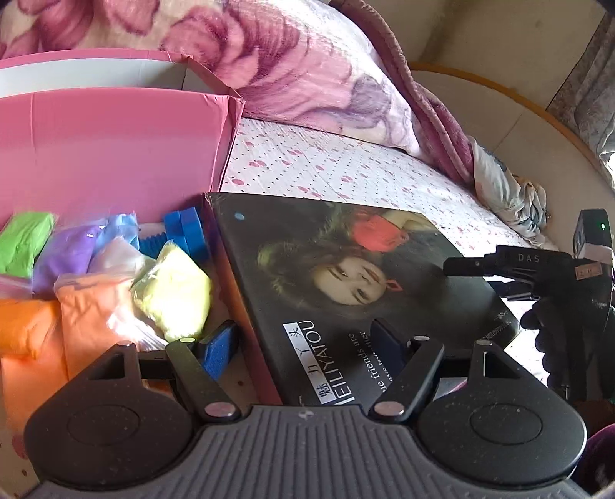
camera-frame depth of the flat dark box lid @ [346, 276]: 0.18 m
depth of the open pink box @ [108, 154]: 0.14 m
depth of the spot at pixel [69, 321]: 0.10 m
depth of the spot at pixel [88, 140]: 0.13 m
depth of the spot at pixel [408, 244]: 0.26 m
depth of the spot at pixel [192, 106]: 0.16 m
